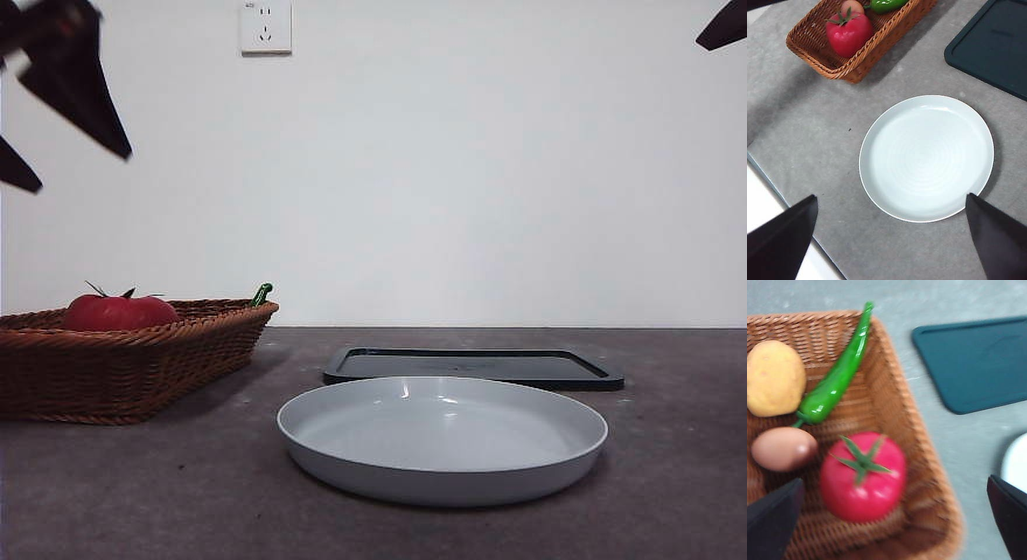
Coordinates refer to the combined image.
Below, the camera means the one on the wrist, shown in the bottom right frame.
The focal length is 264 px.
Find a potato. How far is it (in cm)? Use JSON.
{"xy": [771, 378], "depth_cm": 26.4}
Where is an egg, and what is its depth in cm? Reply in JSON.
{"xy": [783, 448], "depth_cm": 25.1}
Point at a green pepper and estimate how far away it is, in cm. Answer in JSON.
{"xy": [837, 376], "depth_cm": 30.9}
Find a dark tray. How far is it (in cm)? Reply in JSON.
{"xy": [991, 361], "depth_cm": 42.8}
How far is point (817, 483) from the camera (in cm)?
27.9
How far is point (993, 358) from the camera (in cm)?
43.3
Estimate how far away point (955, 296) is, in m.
0.497
